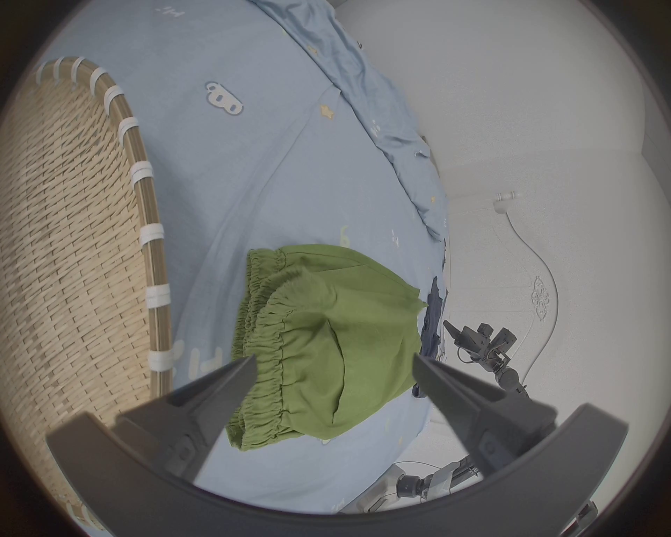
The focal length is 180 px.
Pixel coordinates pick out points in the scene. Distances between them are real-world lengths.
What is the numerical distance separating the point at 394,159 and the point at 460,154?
1364 mm

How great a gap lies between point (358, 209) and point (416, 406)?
2.393ft

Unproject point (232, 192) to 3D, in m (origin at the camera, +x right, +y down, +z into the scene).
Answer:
(-0.095, -0.070, 0.145)

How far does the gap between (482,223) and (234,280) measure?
1.34 meters

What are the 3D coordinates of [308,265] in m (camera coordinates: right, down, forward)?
(-0.028, -0.004, 0.190)

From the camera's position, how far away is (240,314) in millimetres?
144

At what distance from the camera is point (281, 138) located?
0.616ft

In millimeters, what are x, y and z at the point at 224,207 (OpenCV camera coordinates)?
(-98, -55, 141)

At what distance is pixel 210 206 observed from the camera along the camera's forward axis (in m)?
0.13

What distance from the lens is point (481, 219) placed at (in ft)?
3.16

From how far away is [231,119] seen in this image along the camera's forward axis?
139mm

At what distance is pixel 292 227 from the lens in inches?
7.79

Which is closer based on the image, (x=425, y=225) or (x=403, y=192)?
(x=403, y=192)

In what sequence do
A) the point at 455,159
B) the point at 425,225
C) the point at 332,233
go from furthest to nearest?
the point at 455,159, the point at 425,225, the point at 332,233

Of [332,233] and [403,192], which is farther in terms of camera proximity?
[403,192]

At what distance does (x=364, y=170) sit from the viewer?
337 mm

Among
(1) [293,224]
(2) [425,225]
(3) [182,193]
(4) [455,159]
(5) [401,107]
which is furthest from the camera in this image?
(4) [455,159]

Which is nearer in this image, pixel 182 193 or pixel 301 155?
pixel 182 193

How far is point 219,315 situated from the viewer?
133 millimetres

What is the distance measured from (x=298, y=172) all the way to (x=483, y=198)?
1.38m

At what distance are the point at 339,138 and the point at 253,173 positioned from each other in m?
0.20

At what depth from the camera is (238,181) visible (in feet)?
0.49

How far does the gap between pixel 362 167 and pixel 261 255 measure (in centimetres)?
29.0
